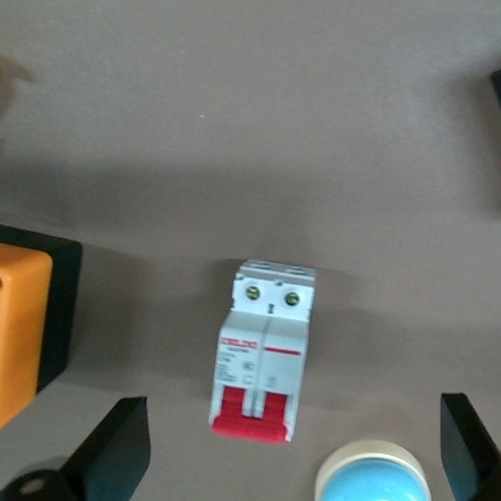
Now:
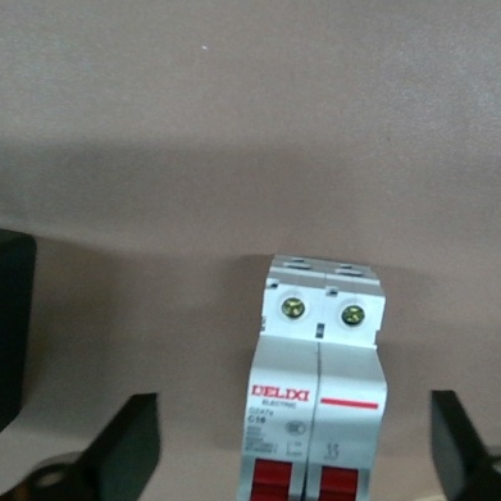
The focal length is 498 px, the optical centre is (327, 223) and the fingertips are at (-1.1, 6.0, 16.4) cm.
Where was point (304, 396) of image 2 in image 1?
[254, 345]
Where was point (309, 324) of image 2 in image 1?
[263, 304]
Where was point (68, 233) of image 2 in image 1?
[105, 241]
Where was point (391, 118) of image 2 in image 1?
[330, 165]
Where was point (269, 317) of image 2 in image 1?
[237, 298]
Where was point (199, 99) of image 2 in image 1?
[197, 150]
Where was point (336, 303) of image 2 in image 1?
[281, 290]
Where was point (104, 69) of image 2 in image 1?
[133, 129]
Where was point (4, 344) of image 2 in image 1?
[60, 317]
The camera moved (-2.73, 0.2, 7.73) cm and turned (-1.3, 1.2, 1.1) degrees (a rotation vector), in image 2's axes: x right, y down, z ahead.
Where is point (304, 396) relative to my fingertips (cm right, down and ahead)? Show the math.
In image 1: (254, 345)
Lens distortion: small
Without the rotation = (254, 345) rotated by (1.3, -1.2, -1.1) degrees = (246, 335)
Disparity in y = 335 - 396 = -61 px
Pixels from centre = 335 - 223 = 112 px
Depth = (focal length · move down - pixels from centre · move ahead) / disparity = (498 · 0.2 - 112 · 7.73) / (-61) = (99.6 - 865.76) / (-61) = -766.16 / (-61) = 12.6 cm
Right of the camera = (x - centre x) · depth / focal length = (304 - 327) · 12.6 / 498 = -0.6 cm
Down from the camera = (y - centre y) · depth / focal length = (396 - 223) · 12.6 / 498 = 4.4 cm
From the fingertips = (right, down, depth) - fingertips = (-0.6, 4.4, 12.6) - (-1.1, 6.0, 16.4) = (0.5, -1.6, -3.8) cm
Would closing now pinch that exact spot? no
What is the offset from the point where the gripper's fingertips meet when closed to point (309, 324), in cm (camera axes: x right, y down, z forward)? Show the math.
In image 1: (263, 304)
Lens distortion: small
Without the rotation = (263, 304) rotated by (1.3, -1.2, -1.1) degrees = (254, 294)
Disparity in x = 254 - 309 = -55 px
Pixels from centre = 254 - 327 = -73 px
Depth = (focal length · move right - pixels from centre · move ahead) / disparity = (498 · (-2.73) - (-73) · 7.73) / (-55) = (-1359.54 - (-564.29)) / (-55) = -795.25 / (-55) = 14.5 cm
Right of the camera = (x - centre x) · depth / focal length = (309 - 327) · 14.5 / 498 = -0.5 cm
Down from the camera = (y - centre y) · depth / focal length = (324 - 223) · 14.5 / 498 = 2.9 cm
From the fingertips = (right, down, depth) - fingertips = (-0.5, 2.9, 14.5) - (-1.1, 6.0, 16.4) = (0.6, -3.1, -1.9) cm
Would closing now pinch that exact spot? no
